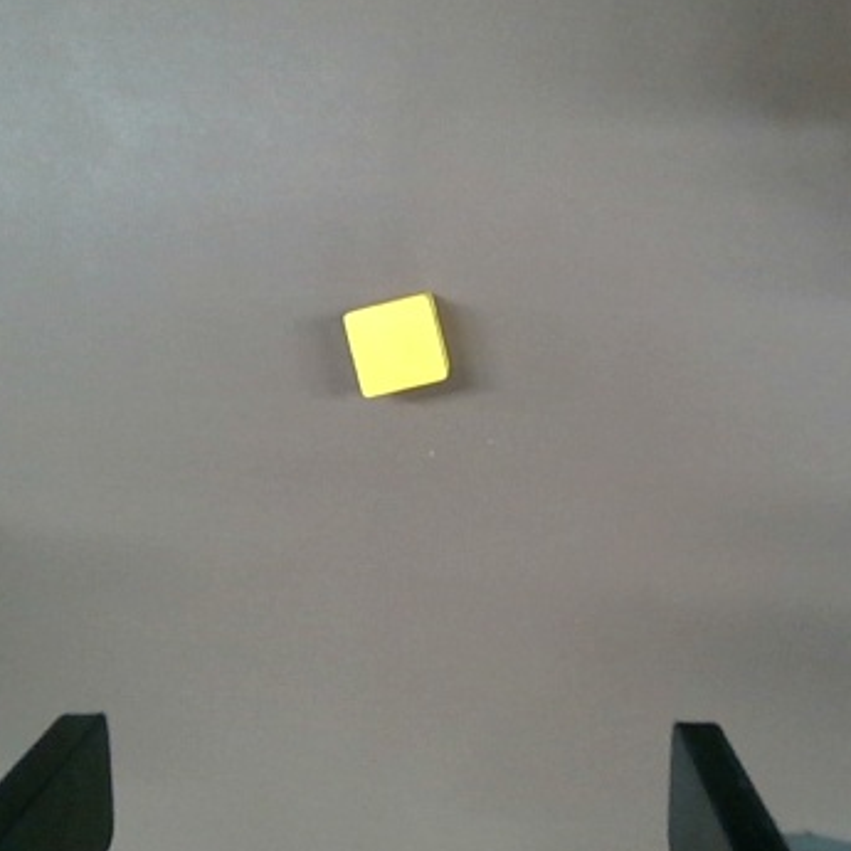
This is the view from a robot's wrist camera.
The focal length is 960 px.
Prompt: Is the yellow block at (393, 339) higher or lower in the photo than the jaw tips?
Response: higher

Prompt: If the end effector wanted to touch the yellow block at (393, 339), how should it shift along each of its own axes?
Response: left 24 mm, up 49 mm and forward 381 mm

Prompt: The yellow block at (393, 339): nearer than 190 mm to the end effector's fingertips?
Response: nope

